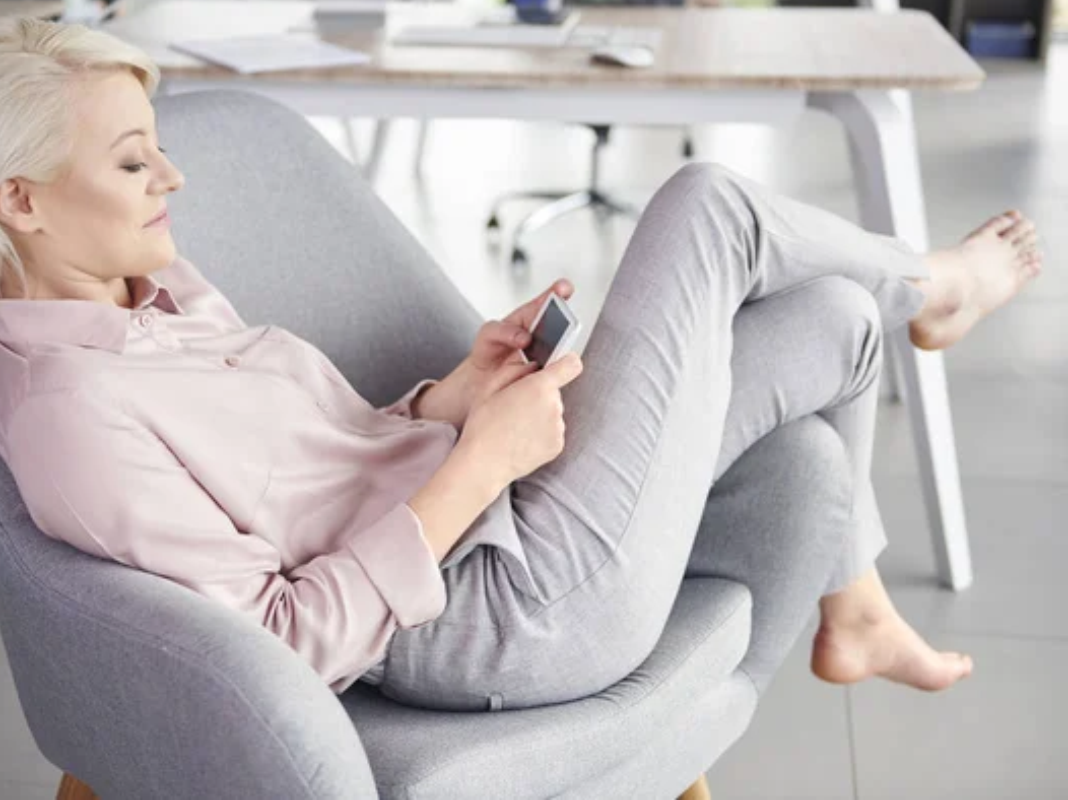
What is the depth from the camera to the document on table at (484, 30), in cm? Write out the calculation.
Edges: (390, 40), (575, 26)
Actual size across the line of sight ~ 33.3 cm
Size in the image = sqrt((575 - 390)**2 + (40 - 26)**2) = 186 px
Focal length ~ 1540 px
Distance from the camera = focal length * actual size / size in the image = 1540 * 33.3 / 186 = 275.7 cm
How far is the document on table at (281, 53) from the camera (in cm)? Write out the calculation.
Edges: (170, 44), (368, 60)
Actual size across the line of sight ~ 33.3 cm
Size in the image = sqrt((368 - 170)**2 + (60 - 44)**2) = 199 px
Distance from the camera = focal length * actual size / size in the image = 1540 * 33.3 / 199 = 257.7 cm
